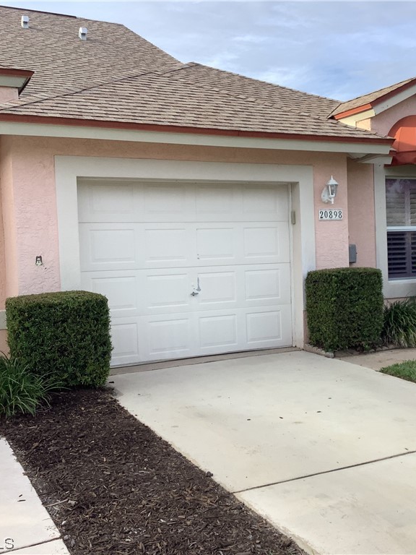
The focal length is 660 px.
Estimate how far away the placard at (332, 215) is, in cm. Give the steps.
Edges: (318, 215), (343, 214)
Physical size: about 31.8 cm
Size in the image = sqrt((343 - 318)^2 + (215 - 214)^2) = 25 px
Depth = focal length * physical size / size in the image = 660 * 31.8 / 25 = 839.5 cm
